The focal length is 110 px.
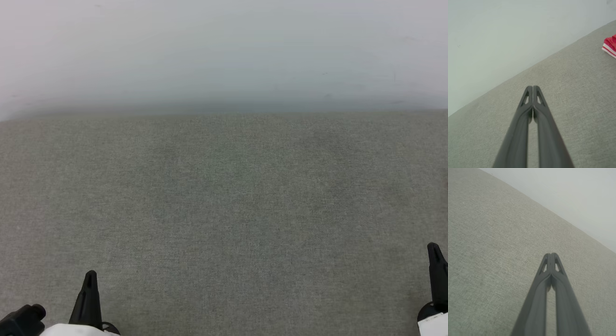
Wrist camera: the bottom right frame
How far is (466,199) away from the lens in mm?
270

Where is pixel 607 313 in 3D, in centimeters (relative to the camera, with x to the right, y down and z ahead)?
(16.0, 13.4, 21.6)

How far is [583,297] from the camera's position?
217 mm

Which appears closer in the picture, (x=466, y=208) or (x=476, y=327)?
(x=476, y=327)

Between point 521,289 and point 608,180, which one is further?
point 608,180

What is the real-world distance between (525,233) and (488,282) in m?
0.134

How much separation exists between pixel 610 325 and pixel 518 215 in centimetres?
32.8

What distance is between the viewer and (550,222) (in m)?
0.360

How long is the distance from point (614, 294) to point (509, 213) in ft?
1.101

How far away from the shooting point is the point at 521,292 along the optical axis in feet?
0.607

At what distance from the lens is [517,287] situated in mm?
187

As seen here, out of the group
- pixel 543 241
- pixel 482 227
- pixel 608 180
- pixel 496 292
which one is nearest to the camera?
pixel 496 292

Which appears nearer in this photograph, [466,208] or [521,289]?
[521,289]

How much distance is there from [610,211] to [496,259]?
24.13 inches

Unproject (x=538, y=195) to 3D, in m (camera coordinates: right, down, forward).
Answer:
(0.034, -0.302, 0.604)

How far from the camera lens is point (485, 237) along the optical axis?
22.3 centimetres

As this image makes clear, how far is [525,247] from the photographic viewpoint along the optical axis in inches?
9.50

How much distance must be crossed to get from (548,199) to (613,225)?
39.5 centimetres

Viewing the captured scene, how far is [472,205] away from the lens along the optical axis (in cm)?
26.5

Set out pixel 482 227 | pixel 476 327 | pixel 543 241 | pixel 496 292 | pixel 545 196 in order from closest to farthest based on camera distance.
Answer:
pixel 476 327 → pixel 496 292 → pixel 482 227 → pixel 543 241 → pixel 545 196

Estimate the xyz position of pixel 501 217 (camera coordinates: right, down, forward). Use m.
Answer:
(-0.066, -0.077, 0.273)

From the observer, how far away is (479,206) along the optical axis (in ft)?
0.889

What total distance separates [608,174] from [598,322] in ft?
1.930
